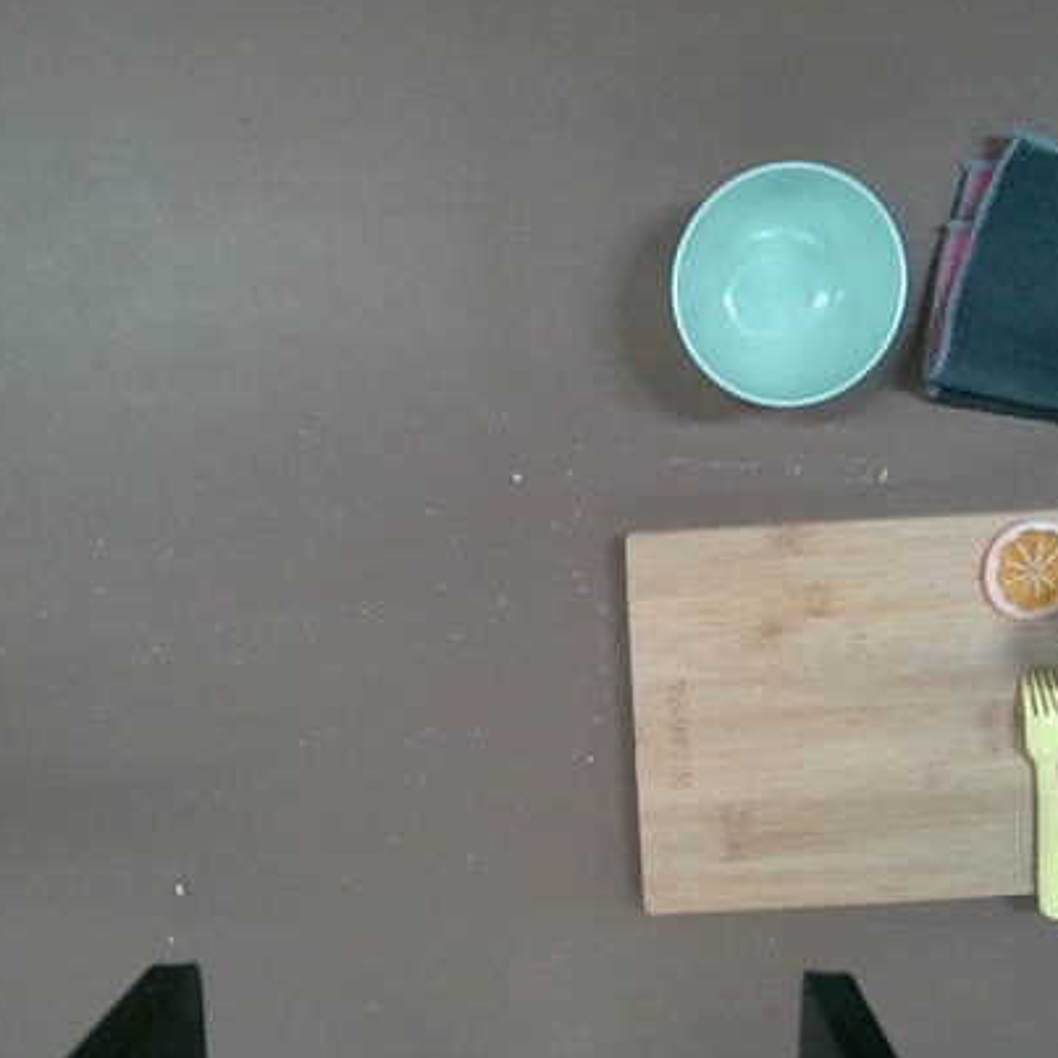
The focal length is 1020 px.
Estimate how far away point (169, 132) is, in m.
0.55
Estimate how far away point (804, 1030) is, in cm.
14.4
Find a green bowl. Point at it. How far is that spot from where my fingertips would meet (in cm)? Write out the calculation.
Where the fingertips would meet: pixel (512, 996), depth ≈ 16.4 cm
Green bowl: pixel (791, 255), depth ≈ 54.4 cm
Forward = object depth - fingertip depth = 54.4 - 16.4 = 38.0 cm
Right of the fingertips ≈ 12.5 cm
Down from the fingertips ≈ -25.9 cm
Distance = √(forward² + right² + down²) = √(38.0² + 12.5² + (-25.9)²) = 47.7 cm
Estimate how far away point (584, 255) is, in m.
0.56
